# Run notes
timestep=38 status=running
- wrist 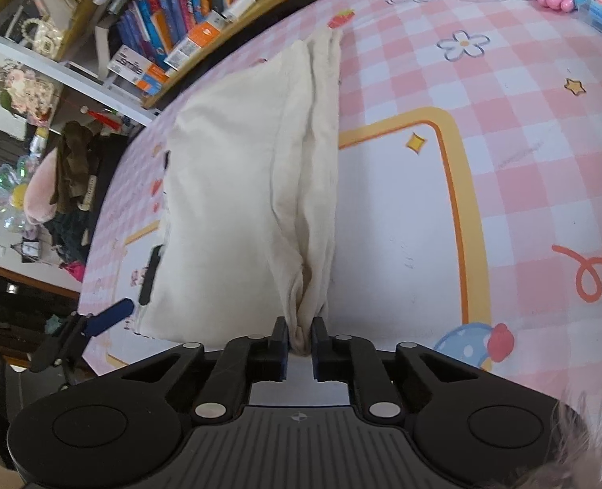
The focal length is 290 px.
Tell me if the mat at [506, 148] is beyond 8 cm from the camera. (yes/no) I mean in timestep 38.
Yes.
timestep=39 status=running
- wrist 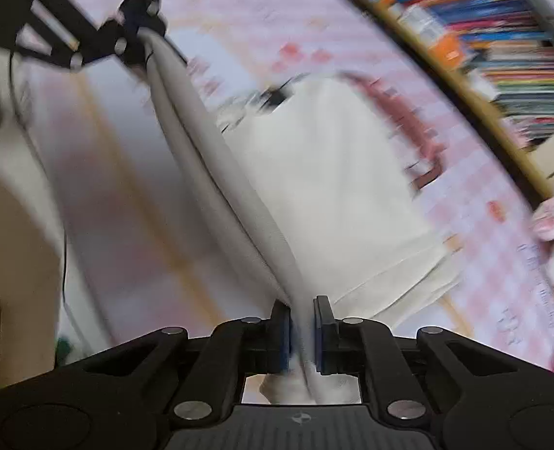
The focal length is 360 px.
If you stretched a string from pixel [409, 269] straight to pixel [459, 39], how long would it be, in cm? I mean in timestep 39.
52
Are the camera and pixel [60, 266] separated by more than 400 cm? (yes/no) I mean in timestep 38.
No.
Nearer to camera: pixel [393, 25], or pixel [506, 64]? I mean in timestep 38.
pixel [506, 64]
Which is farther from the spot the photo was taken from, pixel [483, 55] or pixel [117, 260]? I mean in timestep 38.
pixel [117, 260]
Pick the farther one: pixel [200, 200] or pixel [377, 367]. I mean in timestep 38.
pixel [200, 200]
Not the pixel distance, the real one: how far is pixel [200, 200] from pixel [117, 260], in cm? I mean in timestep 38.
33
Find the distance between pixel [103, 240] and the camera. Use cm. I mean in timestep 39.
24
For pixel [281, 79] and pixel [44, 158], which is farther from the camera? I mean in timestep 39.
pixel [281, 79]
